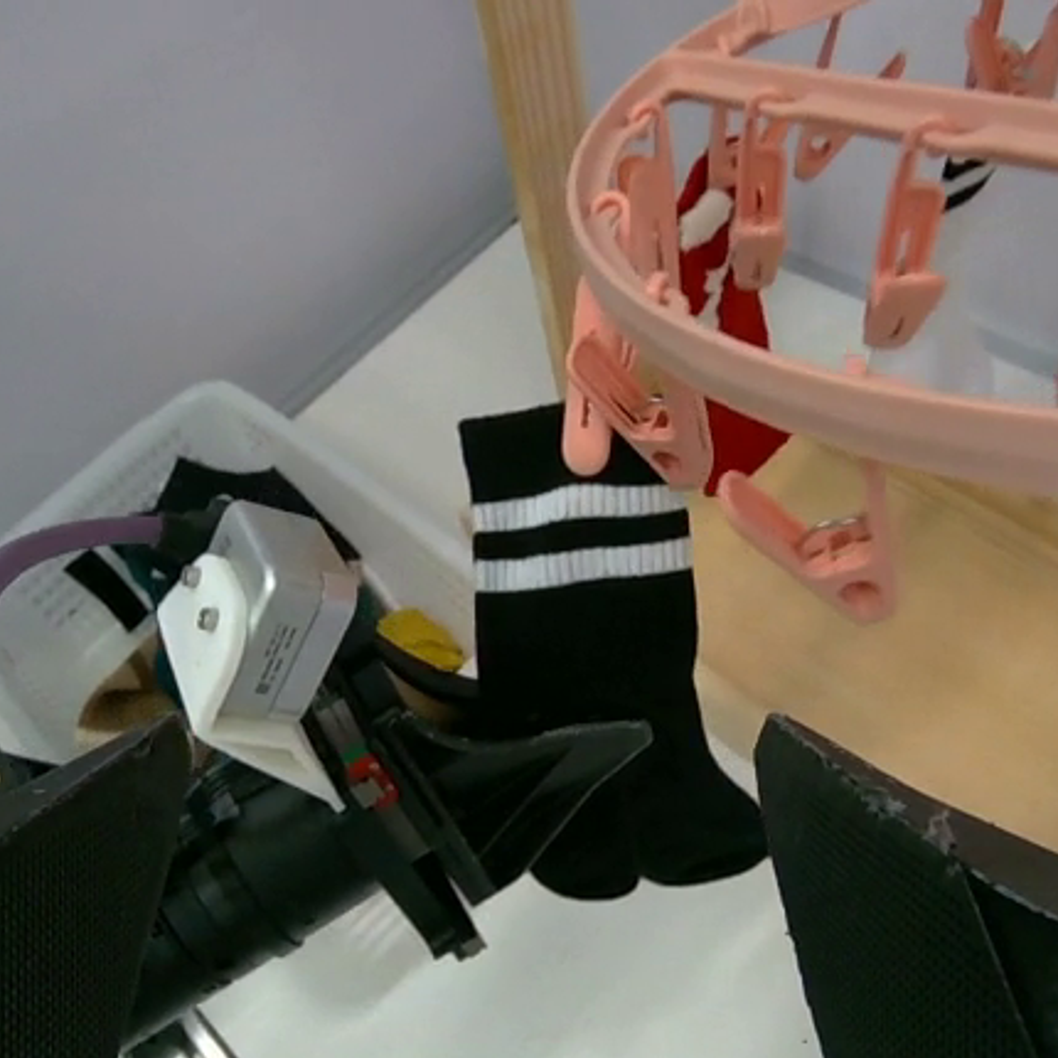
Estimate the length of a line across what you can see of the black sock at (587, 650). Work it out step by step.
True span ≈ 7.2 cm
Opposite edges: (480, 677), (695, 625)
Span in pixels = √((695 − 480)² + (677 − 625)²) = 221 px
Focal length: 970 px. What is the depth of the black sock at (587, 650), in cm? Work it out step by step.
Depth = focal length × true span / span in pixels = 970 × 7.2 / 221 = 31.6 cm
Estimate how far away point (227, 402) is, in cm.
70.6
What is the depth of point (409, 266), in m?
0.929
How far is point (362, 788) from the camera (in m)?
0.254
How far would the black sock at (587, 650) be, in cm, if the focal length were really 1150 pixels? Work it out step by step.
Depth = focal length × true span / span in pixels = 1150 × 7.2 / 221 = 37.5 cm
